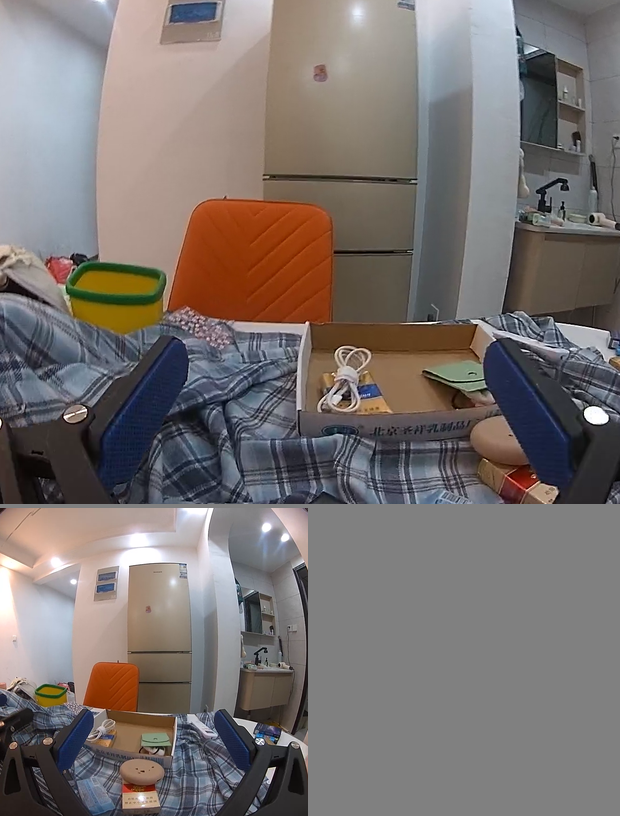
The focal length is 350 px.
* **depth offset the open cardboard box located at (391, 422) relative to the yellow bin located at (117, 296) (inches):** -4.4
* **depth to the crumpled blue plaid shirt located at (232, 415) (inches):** 12.0
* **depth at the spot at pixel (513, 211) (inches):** 49.6
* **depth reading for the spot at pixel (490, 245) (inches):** 50.5
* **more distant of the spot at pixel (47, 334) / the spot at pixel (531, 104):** spot at pixel (531, 104)
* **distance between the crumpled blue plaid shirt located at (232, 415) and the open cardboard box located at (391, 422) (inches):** 5.8
